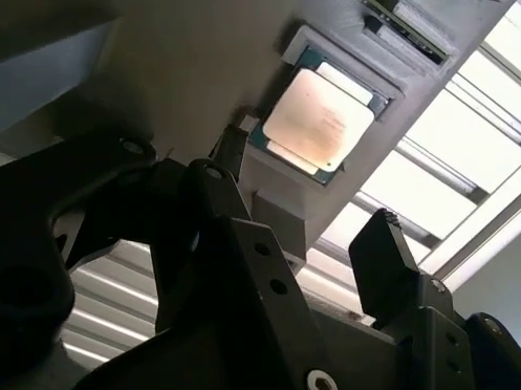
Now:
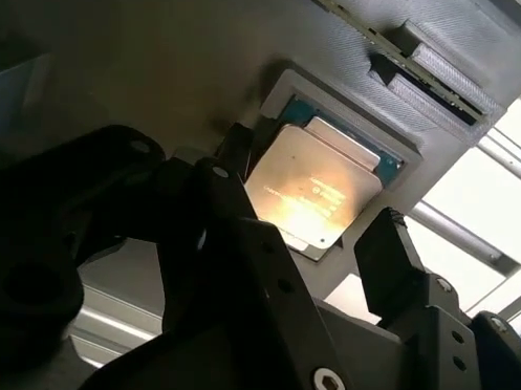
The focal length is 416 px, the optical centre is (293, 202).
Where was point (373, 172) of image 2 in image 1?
[368, 106]
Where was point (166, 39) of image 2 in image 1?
[211, 5]
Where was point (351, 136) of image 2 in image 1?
[351, 78]
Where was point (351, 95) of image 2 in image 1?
[350, 48]
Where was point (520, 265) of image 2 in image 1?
[488, 194]
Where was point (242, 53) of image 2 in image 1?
[268, 16]
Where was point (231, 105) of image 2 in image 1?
[258, 57]
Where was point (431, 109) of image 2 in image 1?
[409, 52]
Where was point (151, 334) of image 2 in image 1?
hidden
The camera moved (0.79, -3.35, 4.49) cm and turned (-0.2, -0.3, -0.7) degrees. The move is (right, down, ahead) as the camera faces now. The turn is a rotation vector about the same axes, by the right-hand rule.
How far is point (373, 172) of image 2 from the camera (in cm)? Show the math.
Match in image 1: (368, 106)
Lens distortion: small
Corrected for the turn = (368, 106) rotated by (0.2, 0.3, 0.7) degrees = (371, 105)
Shift in y = 105 − 172 = -67 px
Pixels from centre = 105 − 202 = -97 px
Depth = (focal length × move down − pixels from centre × move ahead) / shift = (416 × (-3.35) − (-97) × 4.49) / (-67) = (-1393.6 − (-435.53)) / (-67) = -958.07 / (-67) = 14.3 cm
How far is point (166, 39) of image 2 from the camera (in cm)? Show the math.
Match in image 1: (211, 5)
Lens distortion: small
Corrected for the turn = (211, 5) rotated by (0.2, 0.3, 0.7) degrees = (216, 2)
Shift in x = 216 − 166 = 50 px
Pixels from centre = 216 − 293 = -77 px
Depth = (focal length × move right − pixels from centre × move ahead) / shift = (416 × 0.79 − (-77) × 4.49) / 50 = (328.64 − (-345.73)) / 50 = 674.37 / 50 = 13.5 cm
